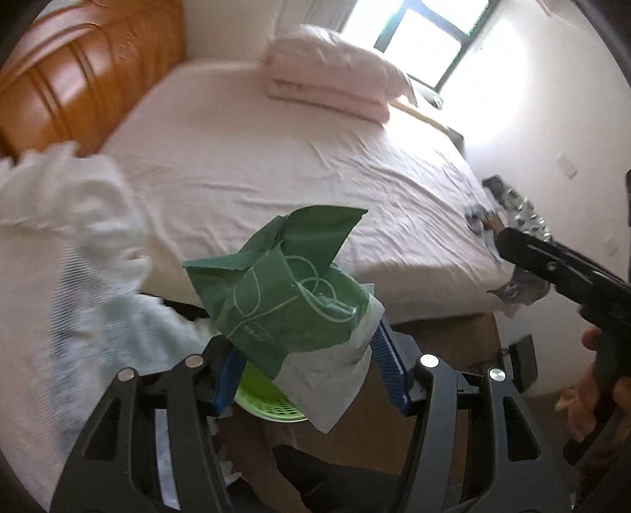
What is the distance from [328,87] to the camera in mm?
899

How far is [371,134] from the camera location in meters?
1.00

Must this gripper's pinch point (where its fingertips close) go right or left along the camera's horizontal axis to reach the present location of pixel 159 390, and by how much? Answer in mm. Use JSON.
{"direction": "left", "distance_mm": 51}

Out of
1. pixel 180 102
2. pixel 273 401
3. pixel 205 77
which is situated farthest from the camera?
pixel 205 77

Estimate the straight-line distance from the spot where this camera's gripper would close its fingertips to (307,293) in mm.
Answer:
50

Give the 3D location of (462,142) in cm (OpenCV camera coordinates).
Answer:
(138.9, -106.2, 174.2)

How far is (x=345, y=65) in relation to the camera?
0.78 m

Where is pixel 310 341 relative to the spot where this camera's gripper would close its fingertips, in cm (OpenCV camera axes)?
(0.0, -0.4, -4.4)

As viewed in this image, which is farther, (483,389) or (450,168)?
(450,168)

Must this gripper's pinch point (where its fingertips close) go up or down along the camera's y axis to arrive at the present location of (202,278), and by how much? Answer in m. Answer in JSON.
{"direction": "up", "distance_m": 0.026}

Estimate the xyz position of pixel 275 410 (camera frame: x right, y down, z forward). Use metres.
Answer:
(-0.071, 0.301, 0.409)

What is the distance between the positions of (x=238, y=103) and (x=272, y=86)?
0.611 ft

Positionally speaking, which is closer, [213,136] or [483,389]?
[483,389]

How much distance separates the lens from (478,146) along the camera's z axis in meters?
1.56

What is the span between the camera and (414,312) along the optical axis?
0.79 metres

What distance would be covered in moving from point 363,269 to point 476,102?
2151 millimetres

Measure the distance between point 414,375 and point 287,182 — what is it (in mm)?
661

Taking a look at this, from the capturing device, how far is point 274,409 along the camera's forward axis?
16.09 inches

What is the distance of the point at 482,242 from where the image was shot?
2.900 ft

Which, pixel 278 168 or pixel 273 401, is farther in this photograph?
pixel 278 168

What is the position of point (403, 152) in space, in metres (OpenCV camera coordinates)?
(0.436, -0.497, 1.019)

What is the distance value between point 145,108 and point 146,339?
93.6 cm

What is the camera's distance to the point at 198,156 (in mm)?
625

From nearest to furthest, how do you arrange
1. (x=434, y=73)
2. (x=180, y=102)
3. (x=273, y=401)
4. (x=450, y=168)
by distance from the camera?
(x=273, y=401) < (x=180, y=102) < (x=450, y=168) < (x=434, y=73)

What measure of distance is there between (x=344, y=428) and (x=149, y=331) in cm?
89.2

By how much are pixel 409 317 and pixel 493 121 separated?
71.13 inches

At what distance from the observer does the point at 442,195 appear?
942mm
